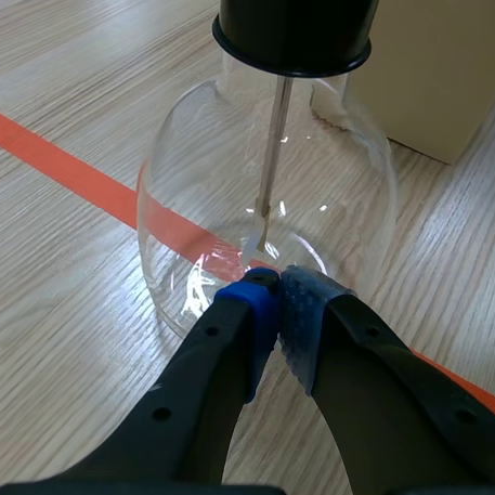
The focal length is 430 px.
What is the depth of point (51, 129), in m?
0.254
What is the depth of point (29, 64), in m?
0.292
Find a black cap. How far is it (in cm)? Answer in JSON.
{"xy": [301, 38], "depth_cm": 9.0}
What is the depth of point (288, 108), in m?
0.106
